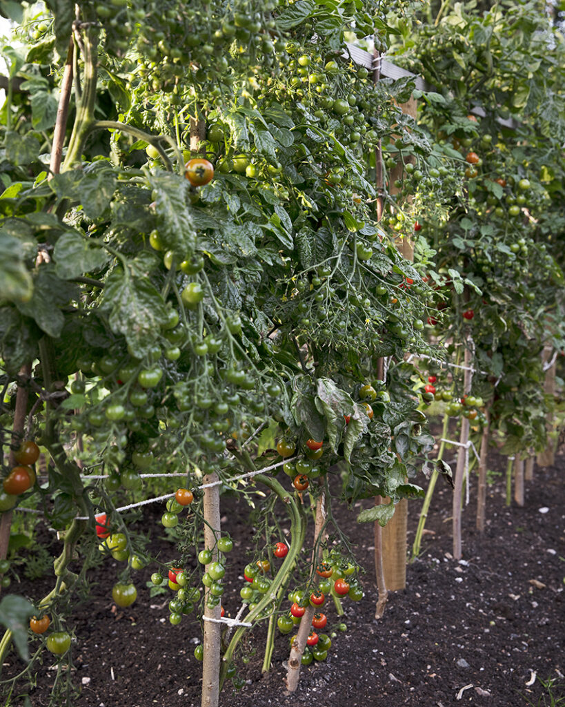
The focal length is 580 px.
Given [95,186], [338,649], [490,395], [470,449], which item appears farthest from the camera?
[470,449]

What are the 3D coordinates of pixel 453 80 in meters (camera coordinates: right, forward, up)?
(0.65, 2.18, 1.03)

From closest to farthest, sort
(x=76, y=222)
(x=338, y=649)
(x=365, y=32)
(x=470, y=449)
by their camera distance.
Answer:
(x=76, y=222)
(x=365, y=32)
(x=338, y=649)
(x=470, y=449)

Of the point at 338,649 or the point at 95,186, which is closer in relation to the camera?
the point at 95,186

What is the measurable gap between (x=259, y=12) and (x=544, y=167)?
2101 millimetres

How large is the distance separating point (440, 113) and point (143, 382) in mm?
1811

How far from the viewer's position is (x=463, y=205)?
196cm

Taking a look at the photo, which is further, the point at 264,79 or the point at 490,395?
the point at 490,395

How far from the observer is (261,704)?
1.49 m

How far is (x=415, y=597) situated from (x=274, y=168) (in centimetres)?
165

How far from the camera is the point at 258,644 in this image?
178cm

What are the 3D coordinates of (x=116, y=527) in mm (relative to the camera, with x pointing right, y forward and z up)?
(-296, 1035, -311)

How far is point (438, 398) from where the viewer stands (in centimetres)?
225

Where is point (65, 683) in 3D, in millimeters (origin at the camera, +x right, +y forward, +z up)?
(-488, 1304, -744)

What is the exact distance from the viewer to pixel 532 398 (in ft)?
8.38

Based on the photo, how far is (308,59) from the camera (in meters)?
1.19

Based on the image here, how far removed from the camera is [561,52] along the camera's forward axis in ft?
7.42

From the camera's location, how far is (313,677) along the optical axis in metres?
1.62

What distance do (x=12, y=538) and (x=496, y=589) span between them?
5.74ft

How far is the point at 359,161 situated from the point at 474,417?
1225mm

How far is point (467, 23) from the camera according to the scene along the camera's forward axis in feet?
6.82

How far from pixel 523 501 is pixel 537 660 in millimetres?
1318

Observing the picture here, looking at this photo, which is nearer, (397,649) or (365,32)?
(365,32)
